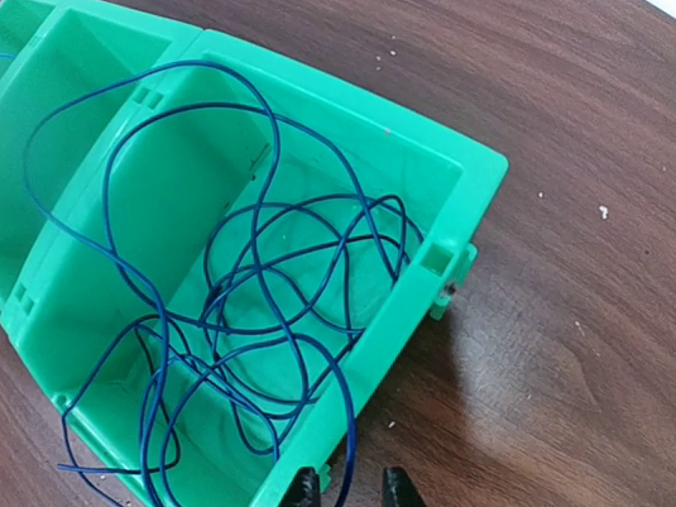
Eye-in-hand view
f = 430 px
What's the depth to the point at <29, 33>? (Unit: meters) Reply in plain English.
The camera is separated from the point at <29, 33> by 0.240 m.
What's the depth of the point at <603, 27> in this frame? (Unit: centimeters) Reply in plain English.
Looking through the camera, the point at <603, 27> is about 19.5 cm away.
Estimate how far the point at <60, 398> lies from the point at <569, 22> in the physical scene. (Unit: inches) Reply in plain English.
The real-world distance between the point at <569, 22> and the point at <60, 398> is approximately 12.9 in.
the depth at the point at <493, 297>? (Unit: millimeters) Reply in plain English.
The point at <493, 297> is at a depth of 175 mm.
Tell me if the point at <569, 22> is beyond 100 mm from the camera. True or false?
True.
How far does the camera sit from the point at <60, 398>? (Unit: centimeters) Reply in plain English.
Looking through the camera, the point at <60, 398> is about 15.3 cm away.
